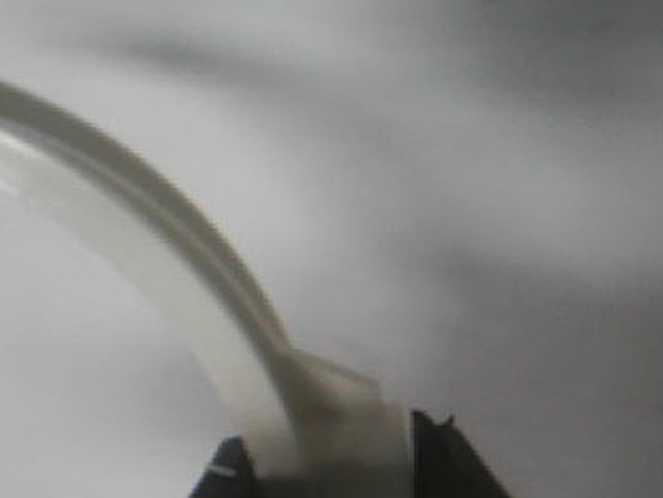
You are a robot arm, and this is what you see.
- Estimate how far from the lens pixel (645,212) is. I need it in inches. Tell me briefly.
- Roughly 6.5 inches.
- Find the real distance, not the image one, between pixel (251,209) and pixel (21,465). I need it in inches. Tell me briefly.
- Roughly 3.0 inches.
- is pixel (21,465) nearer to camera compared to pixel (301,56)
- Nope
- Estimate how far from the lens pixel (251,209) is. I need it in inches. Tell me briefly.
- Its depth is about 6.9 inches.
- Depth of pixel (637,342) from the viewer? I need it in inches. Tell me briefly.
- About 6.7 inches.
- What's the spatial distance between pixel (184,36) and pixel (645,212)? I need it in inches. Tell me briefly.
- I get 3.5 inches.
